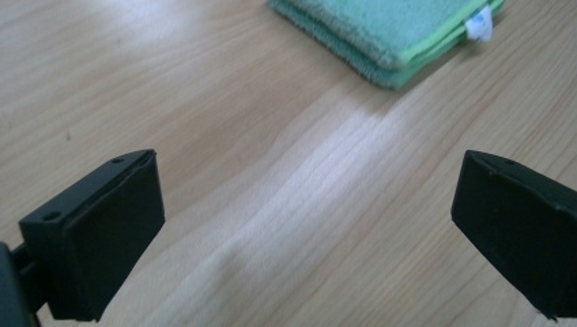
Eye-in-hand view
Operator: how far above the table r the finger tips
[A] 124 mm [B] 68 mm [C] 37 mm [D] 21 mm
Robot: C
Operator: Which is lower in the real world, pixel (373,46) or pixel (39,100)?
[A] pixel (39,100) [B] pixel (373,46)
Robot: A
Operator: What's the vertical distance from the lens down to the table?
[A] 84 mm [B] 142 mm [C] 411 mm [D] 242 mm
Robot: B
